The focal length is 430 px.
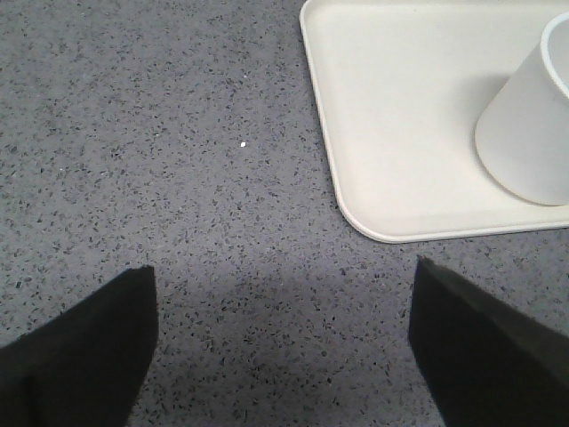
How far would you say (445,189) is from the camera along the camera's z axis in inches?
11.64

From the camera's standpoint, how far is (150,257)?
0.831 ft

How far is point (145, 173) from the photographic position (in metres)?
0.277

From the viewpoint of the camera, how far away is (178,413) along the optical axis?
0.219m

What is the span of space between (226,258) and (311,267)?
51 millimetres

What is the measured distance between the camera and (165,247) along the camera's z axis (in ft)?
0.842

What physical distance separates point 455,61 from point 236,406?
0.298 metres

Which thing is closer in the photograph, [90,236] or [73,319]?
[73,319]

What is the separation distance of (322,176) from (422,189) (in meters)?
0.068

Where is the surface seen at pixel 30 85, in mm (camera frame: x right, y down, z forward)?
(-173, -73, 298)

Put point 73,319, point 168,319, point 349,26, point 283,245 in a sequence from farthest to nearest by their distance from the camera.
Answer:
point 349,26
point 283,245
point 168,319
point 73,319

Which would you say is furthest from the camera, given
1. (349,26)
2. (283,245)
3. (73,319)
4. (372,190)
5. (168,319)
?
(349,26)

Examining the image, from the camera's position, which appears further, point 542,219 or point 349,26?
point 349,26

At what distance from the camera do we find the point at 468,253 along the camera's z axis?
27.7cm

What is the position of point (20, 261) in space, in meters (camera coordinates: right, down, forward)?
(-0.147, 0.037, 0.244)

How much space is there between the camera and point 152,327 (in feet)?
0.351

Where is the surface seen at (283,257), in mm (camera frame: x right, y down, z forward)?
(-1, 38, 262)

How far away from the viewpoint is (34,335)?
0.249ft

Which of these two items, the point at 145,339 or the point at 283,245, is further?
the point at 283,245

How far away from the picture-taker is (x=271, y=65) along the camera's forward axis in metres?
0.331

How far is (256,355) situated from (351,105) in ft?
0.608

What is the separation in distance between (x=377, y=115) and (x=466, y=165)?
0.071 meters
